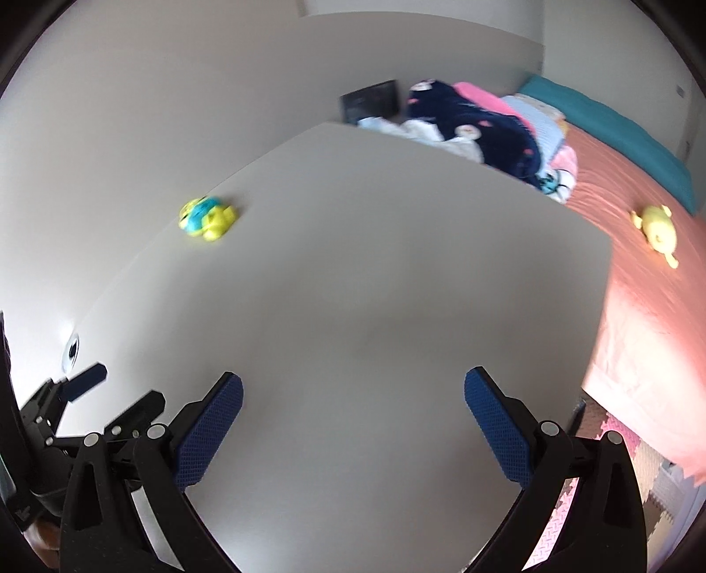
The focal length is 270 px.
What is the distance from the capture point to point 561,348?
0.161 m

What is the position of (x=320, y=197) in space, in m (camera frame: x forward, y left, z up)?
(0.289, 0.036, 0.112)

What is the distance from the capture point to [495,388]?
0.087 metres

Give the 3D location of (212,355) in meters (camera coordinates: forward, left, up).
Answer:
(0.203, 0.117, -0.050)

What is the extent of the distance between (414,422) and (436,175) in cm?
26.5

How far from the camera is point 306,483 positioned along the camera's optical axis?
144mm

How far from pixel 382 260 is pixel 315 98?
1.184 feet

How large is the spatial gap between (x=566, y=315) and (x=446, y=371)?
120mm

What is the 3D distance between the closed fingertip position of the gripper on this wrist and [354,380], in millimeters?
53

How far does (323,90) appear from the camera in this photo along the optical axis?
1.237ft

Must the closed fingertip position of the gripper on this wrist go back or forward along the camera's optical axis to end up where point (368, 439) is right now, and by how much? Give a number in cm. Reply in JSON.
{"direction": "forward", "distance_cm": 2.6}

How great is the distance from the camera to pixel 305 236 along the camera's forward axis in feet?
0.847

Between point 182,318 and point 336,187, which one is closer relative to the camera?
point 182,318

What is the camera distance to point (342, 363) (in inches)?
7.33

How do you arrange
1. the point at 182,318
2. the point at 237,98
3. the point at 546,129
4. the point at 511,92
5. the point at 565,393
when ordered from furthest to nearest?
1. the point at 511,92
2. the point at 546,129
3. the point at 237,98
4. the point at 182,318
5. the point at 565,393

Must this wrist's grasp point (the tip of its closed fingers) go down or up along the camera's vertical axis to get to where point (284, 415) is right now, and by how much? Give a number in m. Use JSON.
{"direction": "down", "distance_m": 0.046}

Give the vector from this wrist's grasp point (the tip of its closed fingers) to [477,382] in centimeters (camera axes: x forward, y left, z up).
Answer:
(-3.2, -4.9, 0.2)

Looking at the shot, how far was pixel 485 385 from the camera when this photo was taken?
9.0 cm

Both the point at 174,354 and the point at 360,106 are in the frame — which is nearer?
the point at 174,354

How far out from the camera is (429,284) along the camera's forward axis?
20.9 cm

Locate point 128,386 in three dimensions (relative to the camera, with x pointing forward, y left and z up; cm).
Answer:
(19.5, 23.0, -9.2)

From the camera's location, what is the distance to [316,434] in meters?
0.161

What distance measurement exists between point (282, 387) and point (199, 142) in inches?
13.63

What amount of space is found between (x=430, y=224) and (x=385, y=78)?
0.454 metres

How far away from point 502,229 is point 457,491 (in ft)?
0.748

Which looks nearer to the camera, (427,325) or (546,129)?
(427,325)

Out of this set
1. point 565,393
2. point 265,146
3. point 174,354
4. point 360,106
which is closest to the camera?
point 565,393
